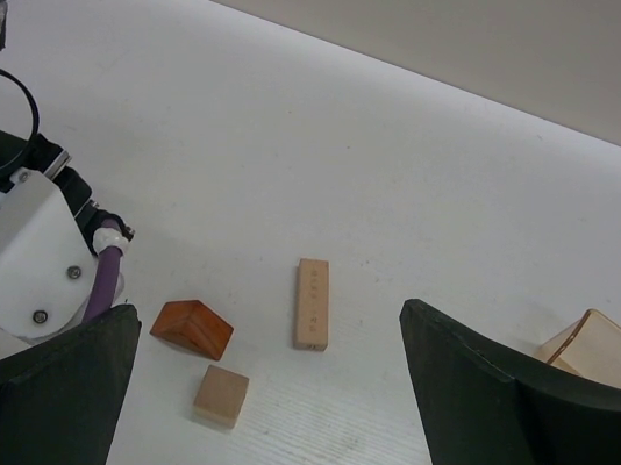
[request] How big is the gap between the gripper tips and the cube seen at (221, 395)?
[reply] ~18.1 centimetres
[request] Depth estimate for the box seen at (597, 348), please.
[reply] ~33.7 centimetres
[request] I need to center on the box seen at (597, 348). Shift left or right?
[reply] right
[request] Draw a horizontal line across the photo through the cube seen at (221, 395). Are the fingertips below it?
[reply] no
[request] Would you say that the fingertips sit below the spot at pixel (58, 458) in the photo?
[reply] no
